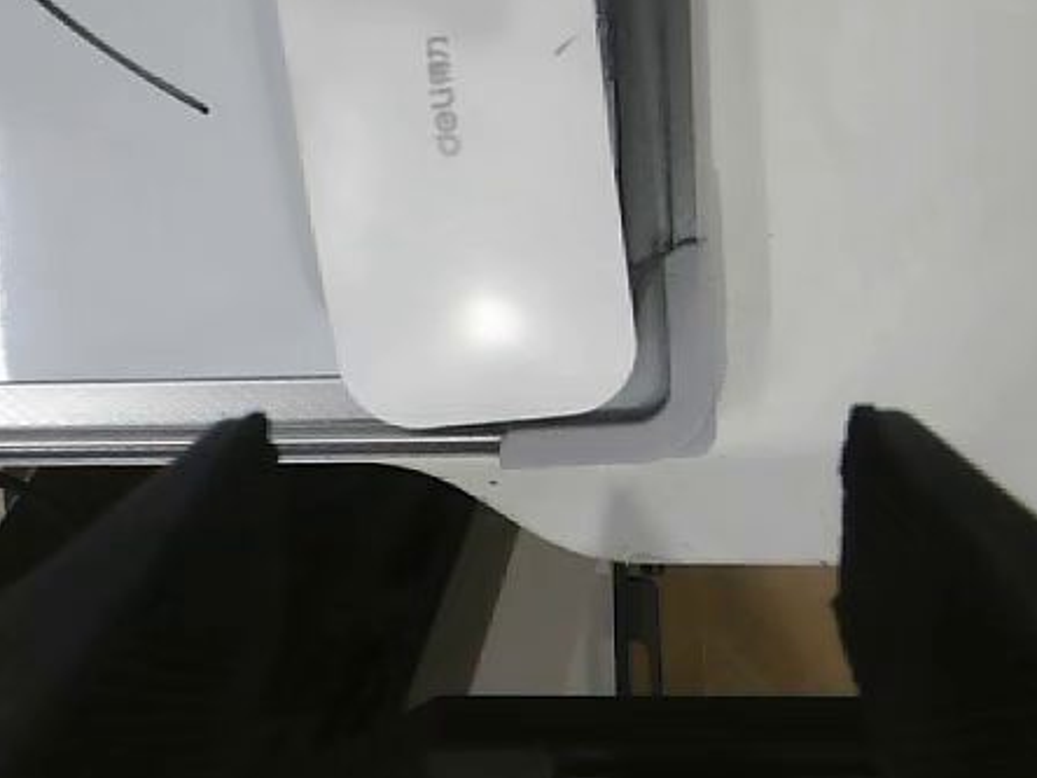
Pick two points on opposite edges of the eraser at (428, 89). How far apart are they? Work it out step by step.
True span ≈ 5.9 cm
Edges: (292, 106), (603, 69)
Apparent span = √((603 - 292)² + (106 - 69)²) = 313 px
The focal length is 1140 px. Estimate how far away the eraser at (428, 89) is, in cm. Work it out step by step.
Depth = focal length × true span / apparent span = 1140 × 5.9 / 313 = 21.5 cm
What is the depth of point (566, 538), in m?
0.268
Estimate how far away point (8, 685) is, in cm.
7.2
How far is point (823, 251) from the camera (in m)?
0.248
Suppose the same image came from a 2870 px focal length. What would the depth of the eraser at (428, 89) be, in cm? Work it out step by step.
Depth = focal length × true span / apparent span = 2870 × 5.9 / 313 = 54.1 cm
